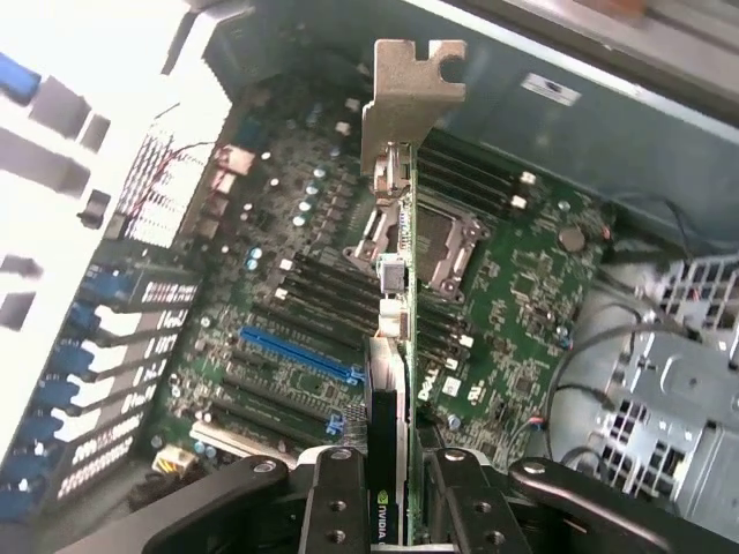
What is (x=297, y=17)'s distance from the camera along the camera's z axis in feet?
0.923

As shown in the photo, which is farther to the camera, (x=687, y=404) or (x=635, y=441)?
(x=635, y=441)

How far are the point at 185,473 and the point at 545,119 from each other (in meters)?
0.348

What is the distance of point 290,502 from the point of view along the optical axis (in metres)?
0.095

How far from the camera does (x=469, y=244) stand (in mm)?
357

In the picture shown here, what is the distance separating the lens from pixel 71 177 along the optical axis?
0.371 metres

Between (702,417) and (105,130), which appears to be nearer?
(702,417)

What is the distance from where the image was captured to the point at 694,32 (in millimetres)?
225

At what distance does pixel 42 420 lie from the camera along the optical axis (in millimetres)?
234

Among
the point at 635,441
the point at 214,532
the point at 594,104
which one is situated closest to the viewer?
the point at 214,532

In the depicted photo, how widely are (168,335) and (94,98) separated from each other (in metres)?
0.215

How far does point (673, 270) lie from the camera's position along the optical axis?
14.61 inches

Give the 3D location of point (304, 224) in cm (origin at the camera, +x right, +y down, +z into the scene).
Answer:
(-5.0, -4.5, 35.7)

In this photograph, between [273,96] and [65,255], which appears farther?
[273,96]

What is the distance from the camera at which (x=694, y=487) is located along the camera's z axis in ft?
0.926

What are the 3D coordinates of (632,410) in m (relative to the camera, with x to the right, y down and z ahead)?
(0.206, 0.100, 0.352)

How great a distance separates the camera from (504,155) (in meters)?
0.361

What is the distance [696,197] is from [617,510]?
298mm

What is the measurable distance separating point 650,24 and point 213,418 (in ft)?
1.218

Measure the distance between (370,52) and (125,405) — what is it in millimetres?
285

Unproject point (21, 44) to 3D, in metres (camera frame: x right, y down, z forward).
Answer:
(-0.292, -0.200, 0.378)

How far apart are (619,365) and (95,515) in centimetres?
39.5

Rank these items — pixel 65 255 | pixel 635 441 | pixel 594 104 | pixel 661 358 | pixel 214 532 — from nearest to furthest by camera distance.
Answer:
pixel 214 532
pixel 65 255
pixel 594 104
pixel 661 358
pixel 635 441
